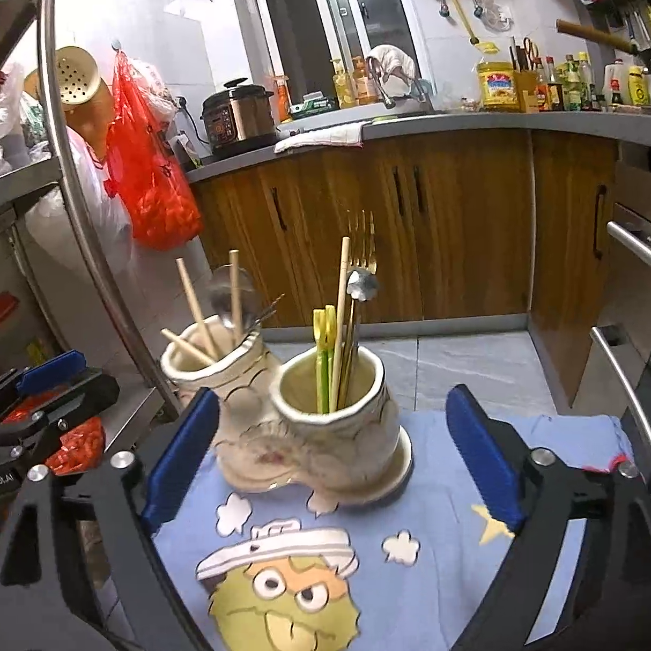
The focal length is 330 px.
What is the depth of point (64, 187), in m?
0.35
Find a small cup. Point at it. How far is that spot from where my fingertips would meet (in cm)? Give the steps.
Where the fingertips would meet: pixel (332, 396), depth: about 12.9 cm
Small cup: pixel (344, 451), depth: about 20.2 cm
Ahead = object depth - fingertip depth = 20.2 - 12.9 = 7.3 cm
Right of the fingertips: about 0.8 cm
Down from the fingertips: about 5.9 cm
Distance = sqrt(ahead^2 + right^2 + down^2) = sqrt(7.3^2 + 0.8^2 + 5.9^2) = 9.4 cm
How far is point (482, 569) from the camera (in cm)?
16.4
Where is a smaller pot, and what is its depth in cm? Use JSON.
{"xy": [236, 115], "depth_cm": 101.1}
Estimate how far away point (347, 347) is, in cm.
24.4
